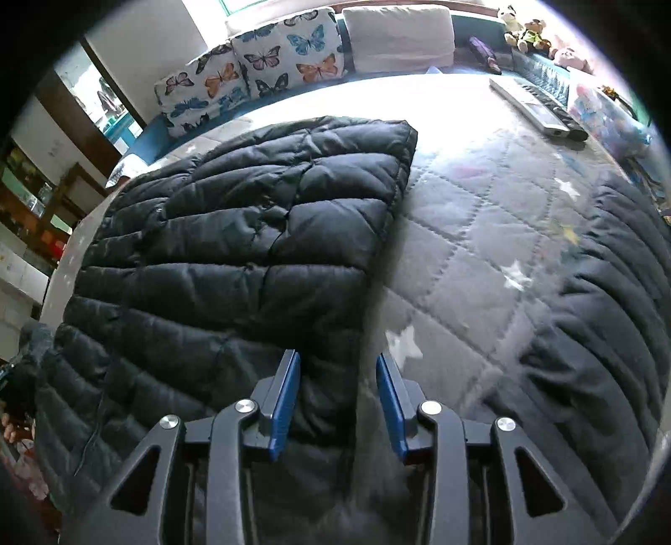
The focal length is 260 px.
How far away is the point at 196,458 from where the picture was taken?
0.199 ft

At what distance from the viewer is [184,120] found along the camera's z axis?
48.46 inches

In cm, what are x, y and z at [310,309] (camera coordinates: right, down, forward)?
(-1.3, 1.0, 13.4)

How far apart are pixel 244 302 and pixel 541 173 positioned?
29.0 centimetres

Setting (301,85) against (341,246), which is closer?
(341,246)

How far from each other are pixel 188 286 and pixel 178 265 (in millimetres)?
31

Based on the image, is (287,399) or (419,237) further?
(419,237)

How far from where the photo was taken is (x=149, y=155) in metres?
1.164

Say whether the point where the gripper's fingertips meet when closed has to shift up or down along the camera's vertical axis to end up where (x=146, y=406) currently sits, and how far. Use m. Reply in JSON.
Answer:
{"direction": "down", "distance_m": 0.044}

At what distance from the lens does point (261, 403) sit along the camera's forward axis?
3.10 inches

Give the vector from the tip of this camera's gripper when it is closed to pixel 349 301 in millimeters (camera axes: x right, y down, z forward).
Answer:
(7, -31, 2)

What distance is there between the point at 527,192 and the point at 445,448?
22.8 centimetres

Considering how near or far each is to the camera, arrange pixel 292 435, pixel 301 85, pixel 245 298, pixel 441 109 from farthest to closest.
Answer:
pixel 301 85
pixel 441 109
pixel 245 298
pixel 292 435

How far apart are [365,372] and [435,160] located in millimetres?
198

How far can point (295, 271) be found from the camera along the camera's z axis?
14.3cm

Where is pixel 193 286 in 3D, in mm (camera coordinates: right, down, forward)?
(-96, -2, 157)

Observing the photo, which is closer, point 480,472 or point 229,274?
point 480,472

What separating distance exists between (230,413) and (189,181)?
0.876 feet

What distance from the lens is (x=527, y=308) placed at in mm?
136

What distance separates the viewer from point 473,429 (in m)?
0.066

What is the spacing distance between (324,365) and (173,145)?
6.130ft

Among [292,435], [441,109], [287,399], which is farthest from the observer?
[441,109]

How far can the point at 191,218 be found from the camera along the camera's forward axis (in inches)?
7.61

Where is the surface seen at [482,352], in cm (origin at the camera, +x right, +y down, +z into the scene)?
(8.7, 3.7, 13.3)

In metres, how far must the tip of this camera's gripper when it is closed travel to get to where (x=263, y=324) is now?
0.045

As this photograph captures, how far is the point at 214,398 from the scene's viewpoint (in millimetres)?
128

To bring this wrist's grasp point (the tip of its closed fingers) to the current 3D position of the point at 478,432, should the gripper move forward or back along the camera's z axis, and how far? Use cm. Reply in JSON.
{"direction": "back", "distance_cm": 6.5}
